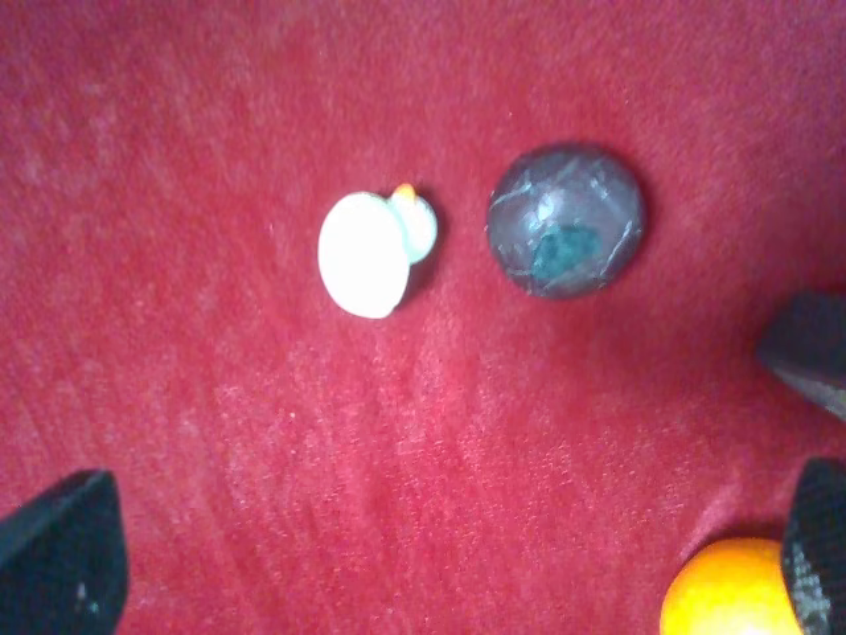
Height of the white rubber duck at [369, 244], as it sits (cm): 3
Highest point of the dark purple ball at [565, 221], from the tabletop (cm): 5
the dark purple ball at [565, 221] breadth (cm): 6
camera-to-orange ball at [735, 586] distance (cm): 31
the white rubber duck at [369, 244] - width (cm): 4
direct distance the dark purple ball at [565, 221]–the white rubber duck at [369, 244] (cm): 7
